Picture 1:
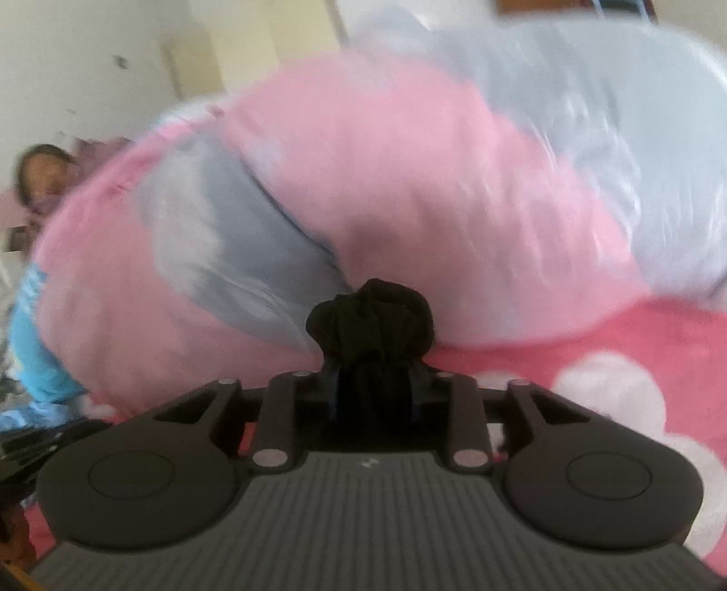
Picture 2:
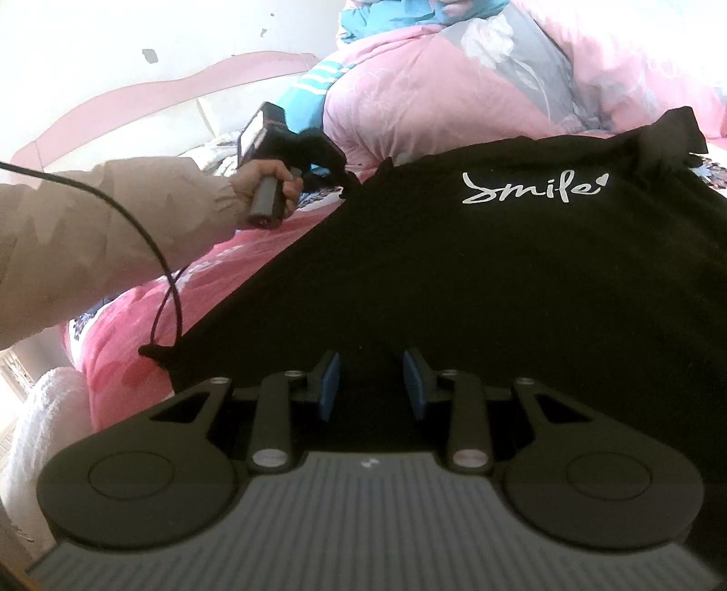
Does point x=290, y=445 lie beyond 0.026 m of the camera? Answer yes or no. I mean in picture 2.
Yes.
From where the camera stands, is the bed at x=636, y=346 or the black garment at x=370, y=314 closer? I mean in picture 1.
The black garment, by the look of it.
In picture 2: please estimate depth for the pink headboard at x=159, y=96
It's roughly 0.93 m from the lens.
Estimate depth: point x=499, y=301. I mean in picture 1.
The depth is 0.22 m.
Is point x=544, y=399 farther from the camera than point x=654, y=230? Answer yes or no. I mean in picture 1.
No.
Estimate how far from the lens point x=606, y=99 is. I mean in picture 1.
It's roughly 0.15 m from the lens.
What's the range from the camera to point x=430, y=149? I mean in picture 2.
Roughly 0.51 m from the viewpoint.
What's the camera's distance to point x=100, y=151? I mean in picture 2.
It's about 0.79 m away.
